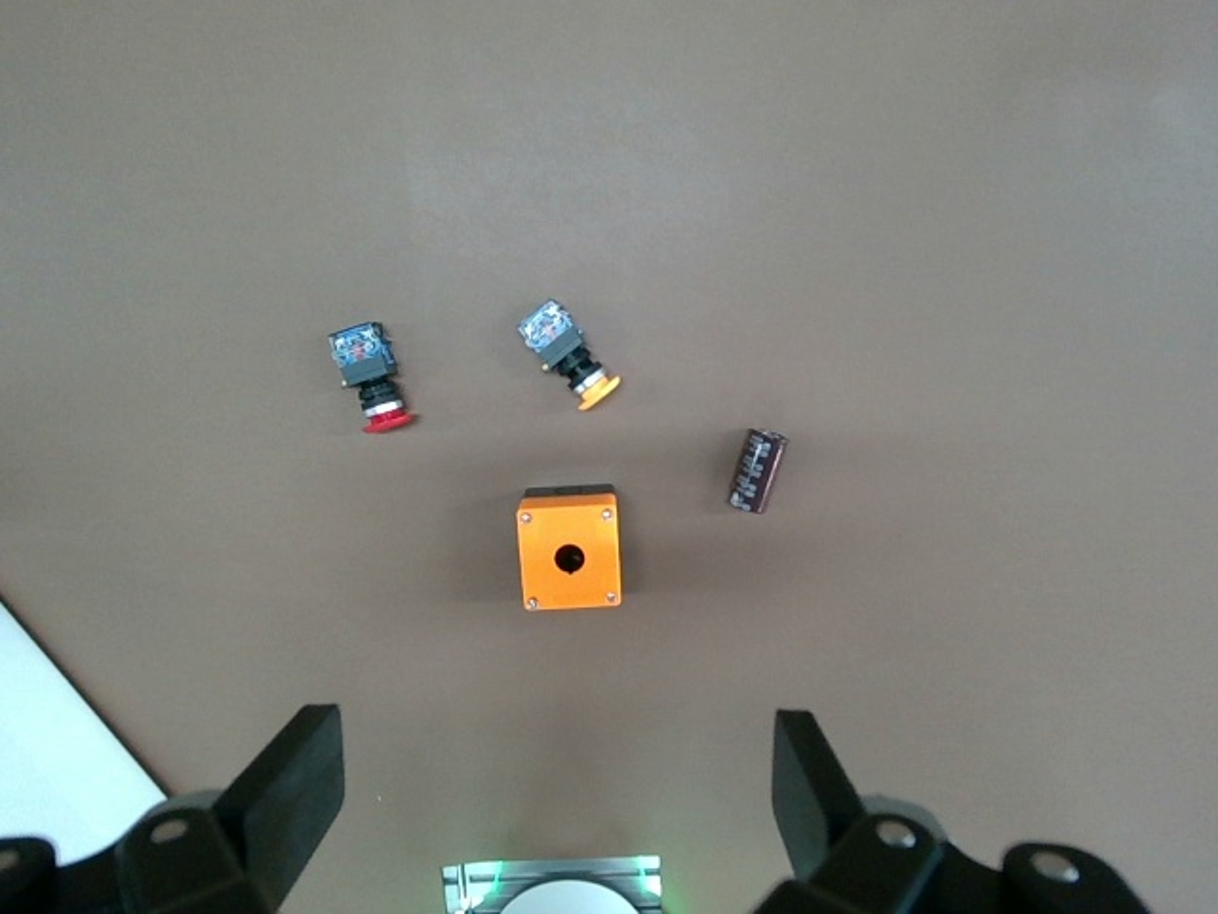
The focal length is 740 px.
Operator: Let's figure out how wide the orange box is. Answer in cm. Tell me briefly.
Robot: The orange box is roughly 7.0 cm across.
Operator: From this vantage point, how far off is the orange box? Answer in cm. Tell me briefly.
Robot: The orange box appears at a camera distance of 53.1 cm.
